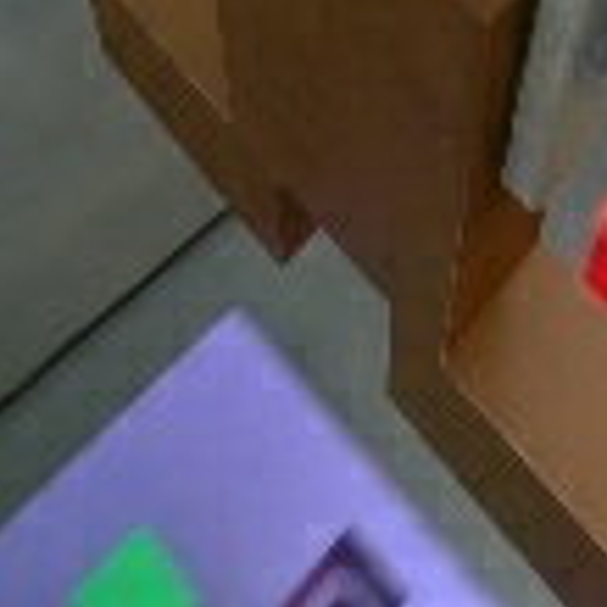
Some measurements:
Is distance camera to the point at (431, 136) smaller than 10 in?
Yes
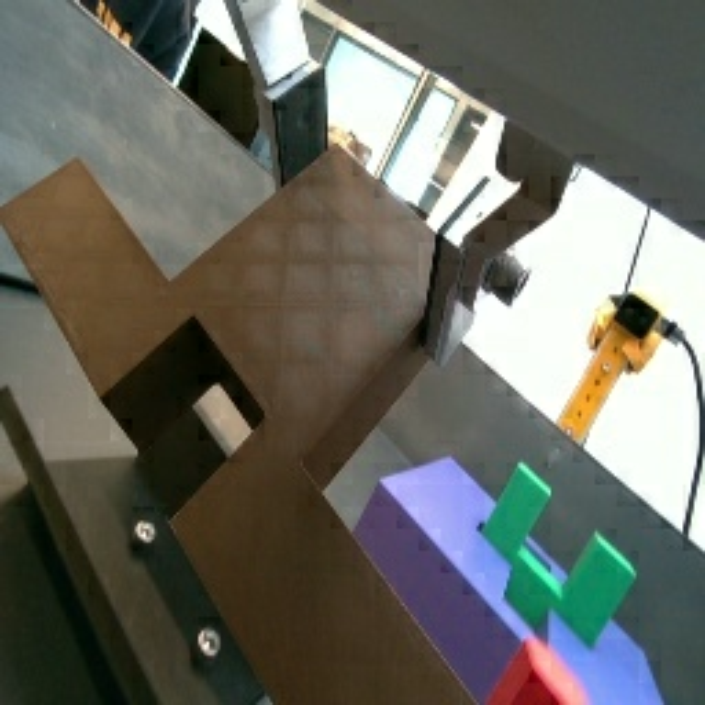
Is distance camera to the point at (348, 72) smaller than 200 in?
Yes
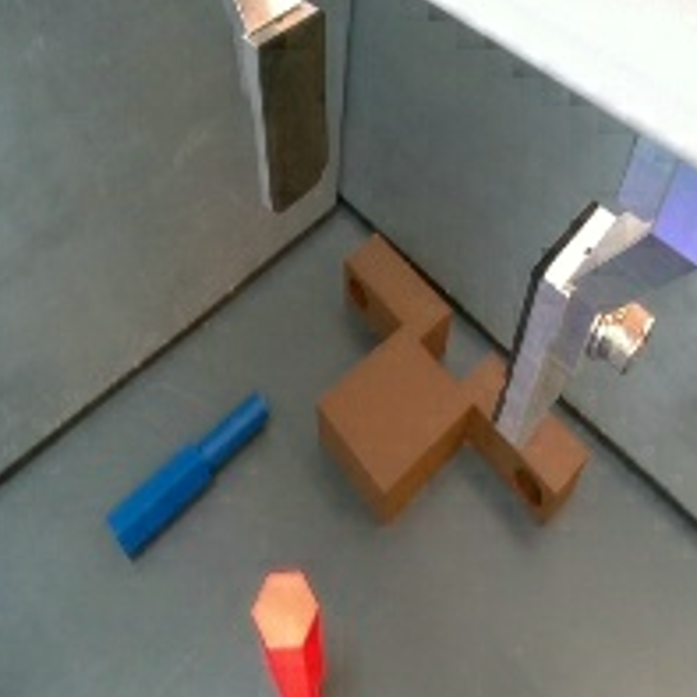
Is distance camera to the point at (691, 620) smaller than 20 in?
Yes
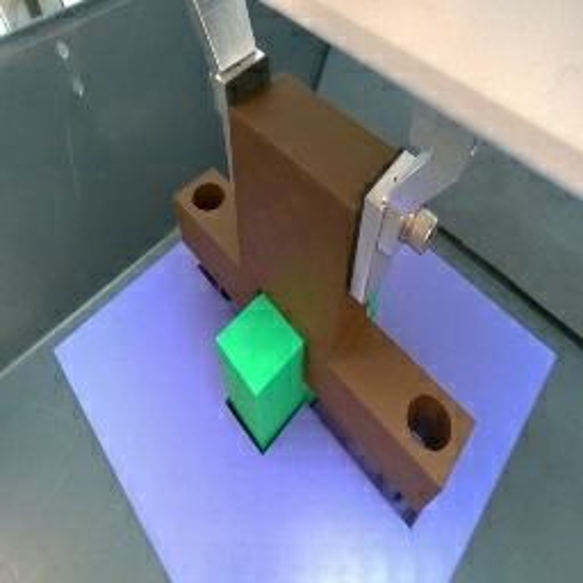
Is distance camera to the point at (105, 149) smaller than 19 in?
Yes
